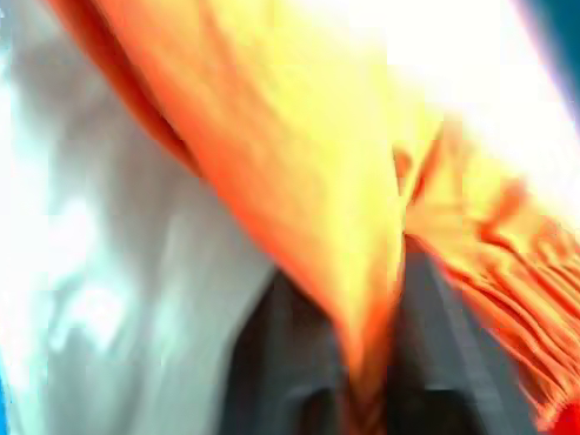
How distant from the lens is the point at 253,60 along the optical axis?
0.068m

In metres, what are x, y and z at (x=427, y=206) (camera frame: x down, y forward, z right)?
(-0.002, 0.102, 0.031)

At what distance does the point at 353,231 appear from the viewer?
0.067 metres

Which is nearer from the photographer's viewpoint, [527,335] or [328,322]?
[328,322]

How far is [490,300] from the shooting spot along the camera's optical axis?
3.50 inches

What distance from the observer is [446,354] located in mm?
62

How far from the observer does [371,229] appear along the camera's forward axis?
0.070 metres

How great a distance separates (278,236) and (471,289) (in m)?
0.046

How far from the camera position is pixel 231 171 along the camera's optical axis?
6.8 cm

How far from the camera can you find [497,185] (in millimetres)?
105

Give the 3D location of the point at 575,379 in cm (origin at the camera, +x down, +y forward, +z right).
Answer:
(2.9, 8.3, 5.2)

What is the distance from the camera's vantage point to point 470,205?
0.102m

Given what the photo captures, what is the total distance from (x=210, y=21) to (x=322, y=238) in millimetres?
37

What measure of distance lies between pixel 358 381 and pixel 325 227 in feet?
0.074

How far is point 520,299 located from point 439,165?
0.111 feet

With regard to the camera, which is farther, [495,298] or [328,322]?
[495,298]

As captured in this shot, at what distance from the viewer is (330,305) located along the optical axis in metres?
0.065

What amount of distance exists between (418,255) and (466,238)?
0.096ft

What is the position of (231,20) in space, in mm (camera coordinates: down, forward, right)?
(-30, 69, -9)

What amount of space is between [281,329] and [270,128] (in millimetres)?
28

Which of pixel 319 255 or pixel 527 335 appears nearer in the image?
pixel 319 255
